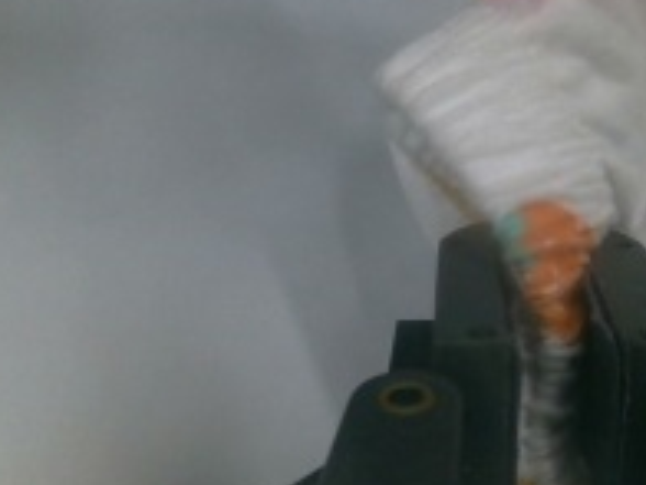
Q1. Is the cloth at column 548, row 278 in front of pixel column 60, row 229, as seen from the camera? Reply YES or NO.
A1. YES.

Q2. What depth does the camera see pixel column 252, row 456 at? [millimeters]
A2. 147

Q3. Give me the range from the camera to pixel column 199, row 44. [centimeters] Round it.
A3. 21

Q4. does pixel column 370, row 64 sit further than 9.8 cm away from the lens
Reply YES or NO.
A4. YES.

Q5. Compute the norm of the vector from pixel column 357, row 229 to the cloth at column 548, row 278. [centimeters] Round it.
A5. 9

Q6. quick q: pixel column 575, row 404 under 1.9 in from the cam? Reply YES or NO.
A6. NO.

